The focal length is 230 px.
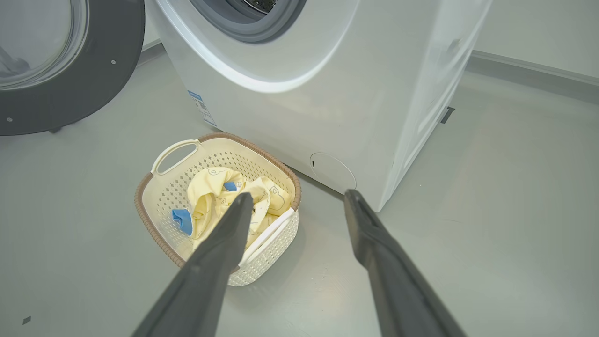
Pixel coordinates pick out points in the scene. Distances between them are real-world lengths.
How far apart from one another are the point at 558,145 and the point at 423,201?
40.4 cm

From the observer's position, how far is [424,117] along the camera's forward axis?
15.22 inches

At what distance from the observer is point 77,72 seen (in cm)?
39.5

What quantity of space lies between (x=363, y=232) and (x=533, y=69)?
91.1cm

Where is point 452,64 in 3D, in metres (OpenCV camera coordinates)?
(0.249, -0.168, 0.370)

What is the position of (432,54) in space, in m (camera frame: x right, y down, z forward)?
(0.139, -0.119, 0.239)

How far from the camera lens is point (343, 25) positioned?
24.9 cm

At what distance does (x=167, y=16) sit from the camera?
0.448 metres

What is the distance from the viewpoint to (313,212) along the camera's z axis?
1.692ft

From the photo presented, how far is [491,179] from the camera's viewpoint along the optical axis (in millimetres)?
517

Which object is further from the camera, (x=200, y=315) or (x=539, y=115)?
(x=539, y=115)

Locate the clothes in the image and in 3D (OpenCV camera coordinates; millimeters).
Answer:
[211,196], at (-186, 60, 493)

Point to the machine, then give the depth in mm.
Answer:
[328,93], 325 mm

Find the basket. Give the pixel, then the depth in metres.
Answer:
[155,187], 0.452 metres

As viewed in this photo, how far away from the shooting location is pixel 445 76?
14.04 inches

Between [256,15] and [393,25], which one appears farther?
[256,15]

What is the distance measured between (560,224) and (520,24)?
53.3cm

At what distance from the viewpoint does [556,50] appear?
58.4 centimetres

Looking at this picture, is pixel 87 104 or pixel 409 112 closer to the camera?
pixel 409 112

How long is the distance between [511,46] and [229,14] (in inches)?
30.42
